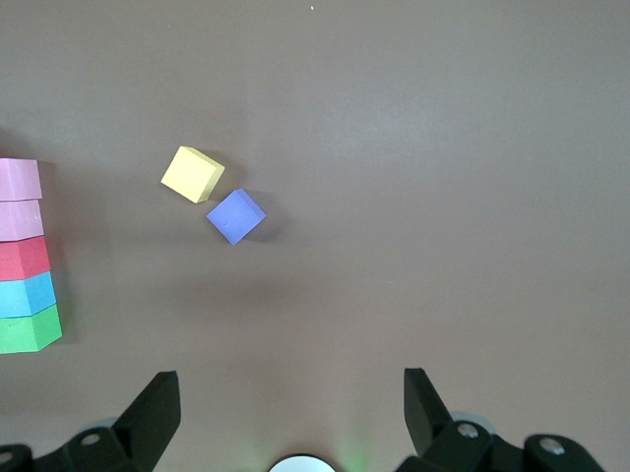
**If the image were rotated by four quarter turns, would the purple block @ (18, 172) sit on the right or left?
(a) left (b) right**
a

**Dragging a cursor across the photo from the right edge to the left edge, which would it pass first, the yellow cube @ (193, 174) or the pale pink block @ (21, 216)?
(a) the yellow cube (b) the pale pink block**
a

**Is the claim 'the pale pink block @ (21, 216) is not on the left side of the photo' correct?
(a) no (b) yes**
a

**A vertical partition drawn in the image halfway between the yellow cube @ (193, 174) and the purple block @ (18, 172) splits the picture in two. Which part holds the yellow cube @ (193, 174): left or right?
(a) right (b) left**
a

